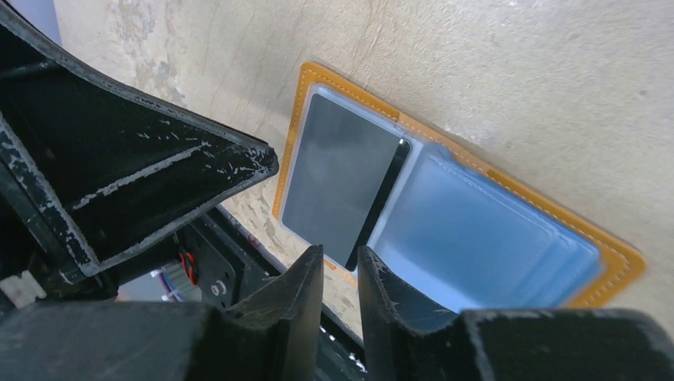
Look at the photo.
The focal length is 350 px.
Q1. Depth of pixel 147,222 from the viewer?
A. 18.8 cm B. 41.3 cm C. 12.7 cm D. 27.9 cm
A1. C.

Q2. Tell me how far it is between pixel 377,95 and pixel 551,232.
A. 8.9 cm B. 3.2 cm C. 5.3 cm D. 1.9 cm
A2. A.

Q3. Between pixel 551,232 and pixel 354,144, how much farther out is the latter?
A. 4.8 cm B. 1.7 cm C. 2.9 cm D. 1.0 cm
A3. A.

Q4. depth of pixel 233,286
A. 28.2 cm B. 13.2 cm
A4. A.

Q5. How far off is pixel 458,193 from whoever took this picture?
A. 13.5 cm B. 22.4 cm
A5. A.

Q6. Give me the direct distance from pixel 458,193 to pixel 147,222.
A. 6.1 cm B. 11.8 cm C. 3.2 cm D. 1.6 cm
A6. B.

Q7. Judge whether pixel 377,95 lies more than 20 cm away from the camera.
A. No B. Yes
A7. A.

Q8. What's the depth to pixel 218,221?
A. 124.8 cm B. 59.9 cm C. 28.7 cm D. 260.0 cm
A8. C.

